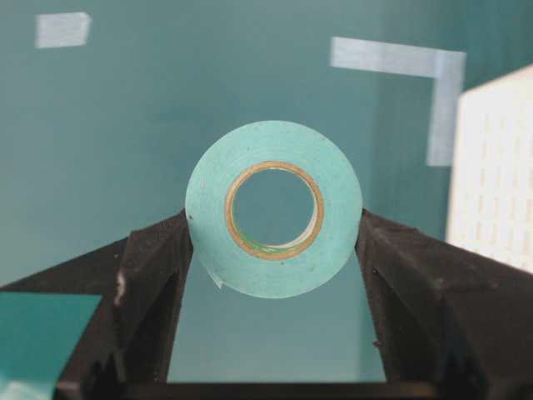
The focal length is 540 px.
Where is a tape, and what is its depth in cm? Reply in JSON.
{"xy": [260, 270], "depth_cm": 16.1}
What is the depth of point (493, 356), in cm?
7.9
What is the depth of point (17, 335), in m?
0.079
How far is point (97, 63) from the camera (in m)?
0.304
